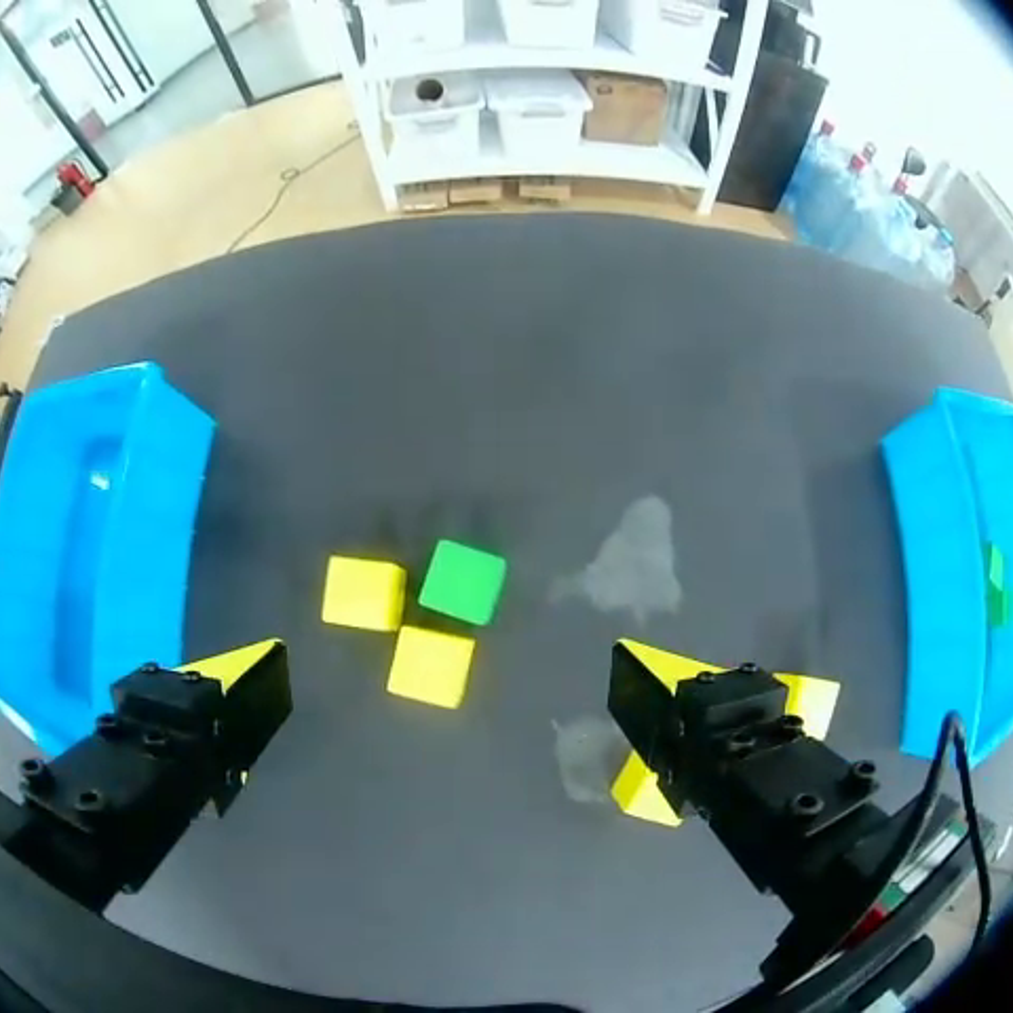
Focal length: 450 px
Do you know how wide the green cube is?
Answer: 3.3 centimetres
